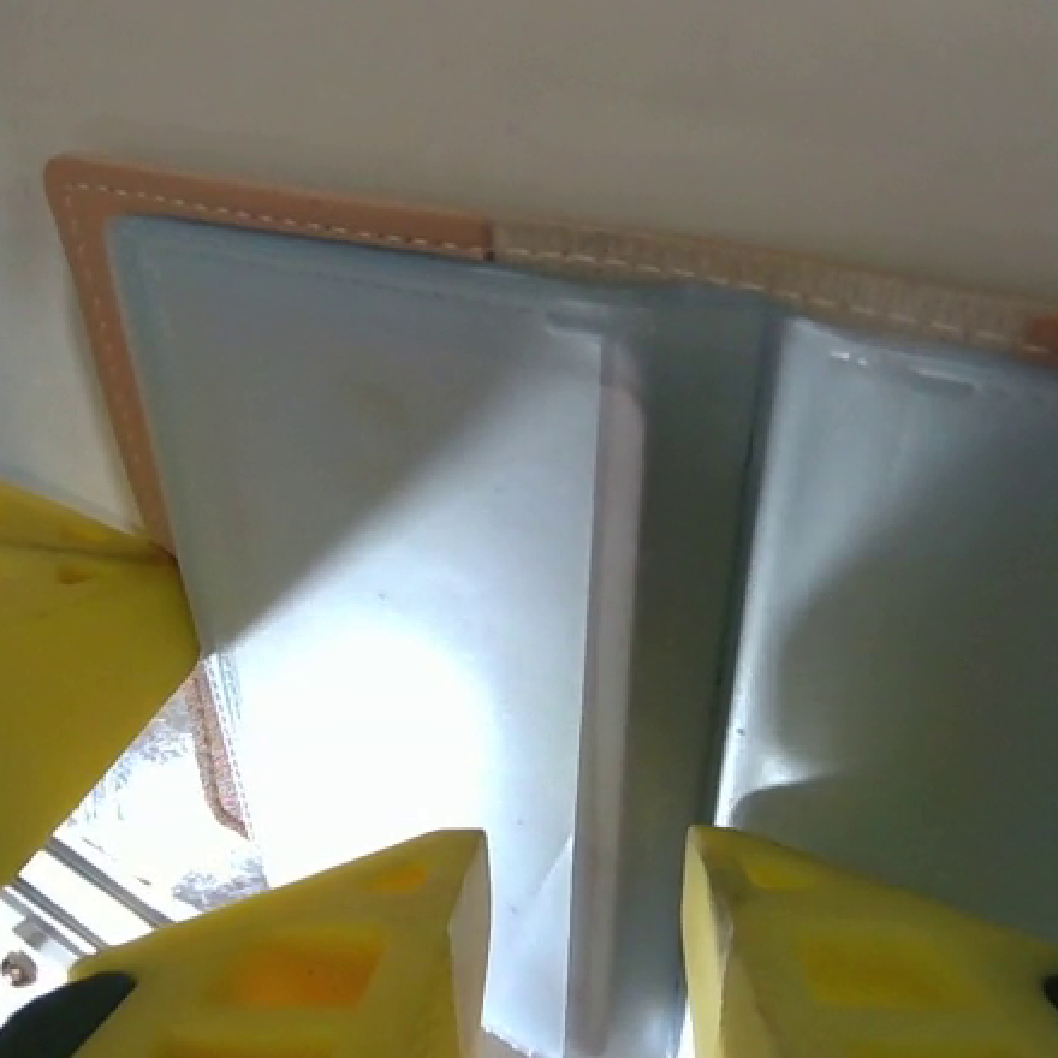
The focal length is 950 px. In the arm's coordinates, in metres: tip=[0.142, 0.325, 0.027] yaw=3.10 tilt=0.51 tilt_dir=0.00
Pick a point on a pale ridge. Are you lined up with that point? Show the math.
Pale ridge: at (616, 660)
Going straight down, the gripper lands at: (604, 854)
Offset right in the image ≈ 0.001 m
Offset up in the image ≈ 0.023 m
Image right, in the arm's axes = (cos(yaw), sin(yaw)) = (cos(3.10), sin(3.10)) = (-0.999, 0.042)
Image up, in the arm's axes = (-sin(yaw), cos(yaw)) = (-0.042, -0.999)
Move = offset right × image right + offset up × image up = 0.001 × (-0.999, 0.042) + 0.023 × (-0.042, -0.999) = (-0.002, -0.023) m
New position = tip + move = (0.142, 0.325) + (-0.002, -0.023) = (0.140, 0.302) m
Length of the move = √((-0.002)² + (-0.023)²) = 0.023 m
Lined up (within 0.02 m)? 0.023 ≥ 0.02, so no
